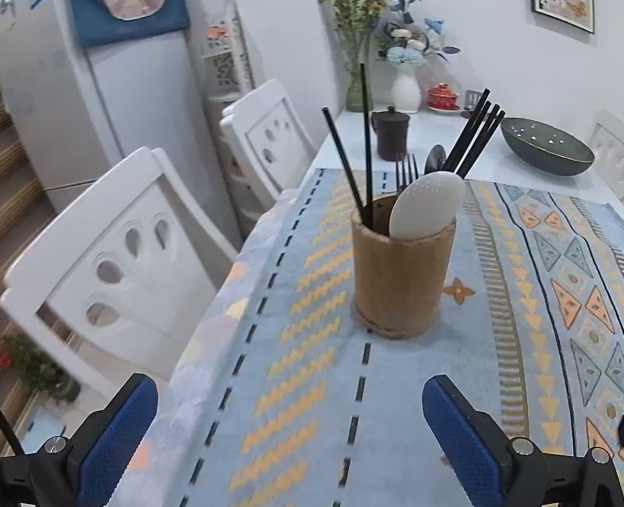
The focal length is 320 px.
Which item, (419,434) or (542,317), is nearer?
(419,434)

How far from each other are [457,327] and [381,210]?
0.153 meters

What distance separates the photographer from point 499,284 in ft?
1.202

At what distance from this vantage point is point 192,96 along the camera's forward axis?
3.652ft

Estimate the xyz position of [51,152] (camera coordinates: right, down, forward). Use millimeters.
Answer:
(-897, -389, 825)

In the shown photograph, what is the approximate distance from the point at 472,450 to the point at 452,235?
8.56 inches

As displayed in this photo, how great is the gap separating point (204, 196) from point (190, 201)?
2.528ft

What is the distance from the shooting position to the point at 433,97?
932 millimetres

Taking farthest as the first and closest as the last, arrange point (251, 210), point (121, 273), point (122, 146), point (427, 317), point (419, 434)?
point (251, 210), point (122, 146), point (121, 273), point (427, 317), point (419, 434)

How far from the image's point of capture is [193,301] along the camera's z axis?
1.768 ft

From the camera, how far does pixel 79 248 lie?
0.353 m

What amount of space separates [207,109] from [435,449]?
4.384 ft

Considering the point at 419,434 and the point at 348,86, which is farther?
the point at 348,86

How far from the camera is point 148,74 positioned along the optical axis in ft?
2.852

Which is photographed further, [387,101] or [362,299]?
[387,101]

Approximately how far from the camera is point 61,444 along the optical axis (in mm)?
53

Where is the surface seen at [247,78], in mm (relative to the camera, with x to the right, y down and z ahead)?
(-193, -570, 922)

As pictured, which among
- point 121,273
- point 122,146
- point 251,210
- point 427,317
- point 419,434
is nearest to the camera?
point 419,434

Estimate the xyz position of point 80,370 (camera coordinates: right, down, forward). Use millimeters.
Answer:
(-299, 146, 320)

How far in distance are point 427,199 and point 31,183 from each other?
1.522m

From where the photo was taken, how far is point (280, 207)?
0.576m

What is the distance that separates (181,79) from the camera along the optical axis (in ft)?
3.383

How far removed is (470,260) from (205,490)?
16.25 inches
